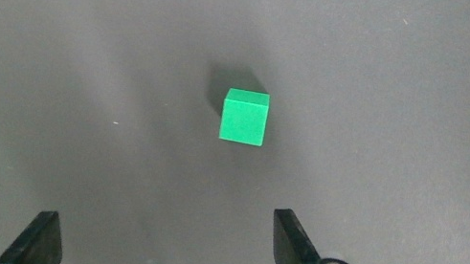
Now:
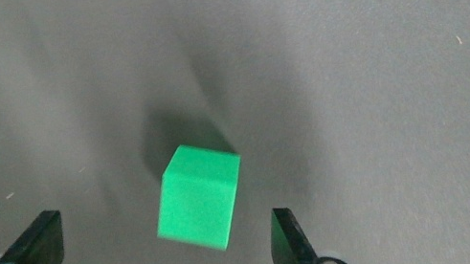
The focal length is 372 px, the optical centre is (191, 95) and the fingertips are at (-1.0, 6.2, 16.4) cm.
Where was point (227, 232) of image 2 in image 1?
[262, 135]
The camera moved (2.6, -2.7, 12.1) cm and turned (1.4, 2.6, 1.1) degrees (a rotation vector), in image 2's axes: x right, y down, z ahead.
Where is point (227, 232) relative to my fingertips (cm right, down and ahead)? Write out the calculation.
Match in image 1: (262, 135)
Lens distortion: small
Without the rotation = (262, 135) rotated by (-1.4, -2.6, -1.1) degrees = (246, 143)
Parallax in y = 143 - 232 = -89 px
Pixels from centre = 143 - 95 = 48 px
Depth = (focal length · move down - pixels from centre · move ahead) / parallax = (372 · (-2.7) - 48 · 12.1) / (-89) = (-1004.4 - 580.8) / (-89) = -1585.2 / (-89) = 17.8 cm
Right of the camera = (x - centre x) · depth / focal length = (227 - 191) · 17.8 / 372 = 1.7 cm
Down from the camera = (y - centre y) · depth / focal length = (232 - 95) · 17.8 / 372 = 6.6 cm
From the fingertips = (right, down, depth) - fingertips = (1.7, 6.6, 17.8) - (-1.0, 6.2, 16.4) = (2.7, 0.4, 1.4) cm
If I closed now, would that point be between the fingertips? maybe
